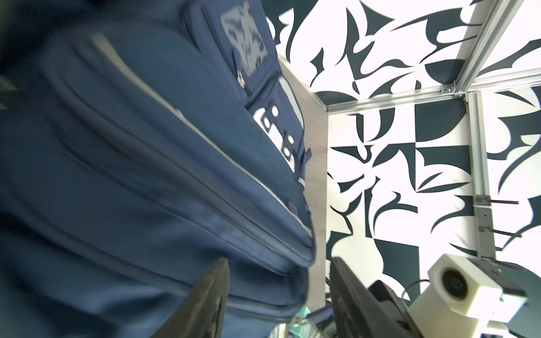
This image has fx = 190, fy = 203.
Only counting the approach direction, the white reflective strip @ column 282, row 81 is forward of the fingertip plane by 324 millimeters.
For alignment with the white reflective strip @ column 282, row 81, the direction of travel is right.
